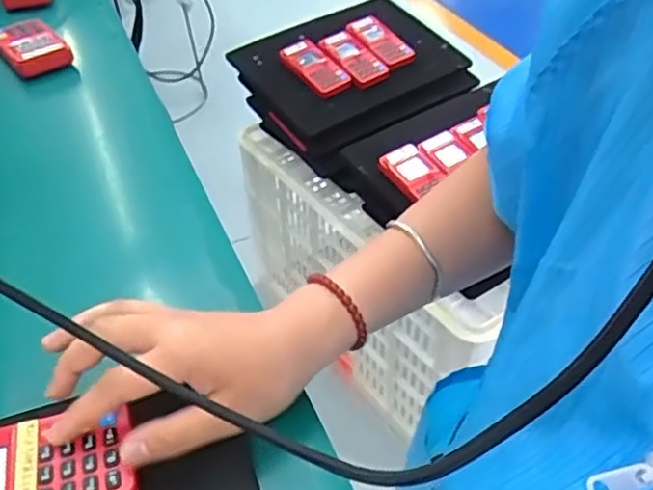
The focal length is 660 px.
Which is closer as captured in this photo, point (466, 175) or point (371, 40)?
point (466, 175)

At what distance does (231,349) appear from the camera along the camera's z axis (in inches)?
14.50

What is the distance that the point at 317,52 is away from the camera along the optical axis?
1057 millimetres

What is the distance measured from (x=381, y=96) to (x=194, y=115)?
1.140 m

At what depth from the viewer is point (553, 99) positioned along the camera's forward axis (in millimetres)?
300

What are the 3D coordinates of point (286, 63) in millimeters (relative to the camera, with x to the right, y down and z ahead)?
(-62, -286, 1043)

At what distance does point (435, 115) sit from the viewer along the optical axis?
1000 mm

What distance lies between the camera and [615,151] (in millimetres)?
257

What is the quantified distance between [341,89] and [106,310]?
0.729m

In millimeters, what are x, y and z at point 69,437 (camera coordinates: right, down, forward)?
(-136, 102, 350)

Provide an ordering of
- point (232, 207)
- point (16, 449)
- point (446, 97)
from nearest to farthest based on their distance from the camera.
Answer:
1. point (16, 449)
2. point (446, 97)
3. point (232, 207)

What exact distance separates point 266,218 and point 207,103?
0.853 metres

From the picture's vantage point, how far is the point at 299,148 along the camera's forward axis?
1077mm

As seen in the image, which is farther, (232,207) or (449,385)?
(232,207)

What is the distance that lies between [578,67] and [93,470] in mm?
308

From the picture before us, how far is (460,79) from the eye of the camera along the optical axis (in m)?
1.077

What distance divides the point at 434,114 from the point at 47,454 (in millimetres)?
784

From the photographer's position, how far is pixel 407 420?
3.739 feet

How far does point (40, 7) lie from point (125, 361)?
71.3 cm

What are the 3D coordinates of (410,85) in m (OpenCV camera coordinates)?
(0.136, -0.258, 1.072)

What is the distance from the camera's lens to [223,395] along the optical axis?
354 millimetres

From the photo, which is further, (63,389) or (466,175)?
(466,175)

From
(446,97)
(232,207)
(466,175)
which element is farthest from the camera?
(232,207)
